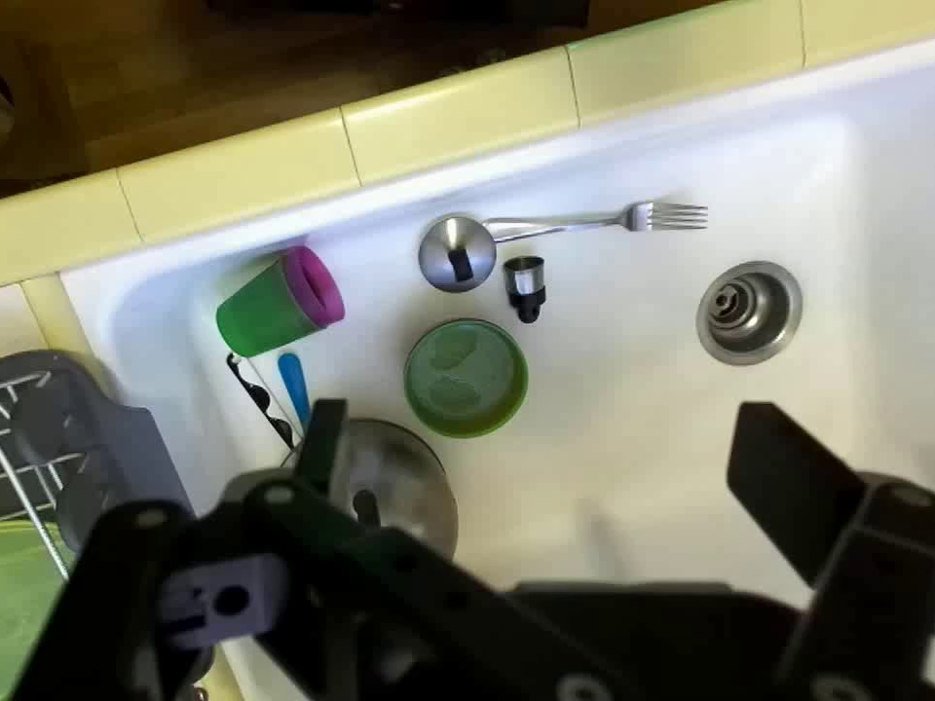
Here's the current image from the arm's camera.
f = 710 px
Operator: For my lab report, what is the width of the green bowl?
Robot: 120 millimetres.
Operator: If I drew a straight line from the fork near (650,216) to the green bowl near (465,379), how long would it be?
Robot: 230 millimetres.
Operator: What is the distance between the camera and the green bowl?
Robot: 693 millimetres.
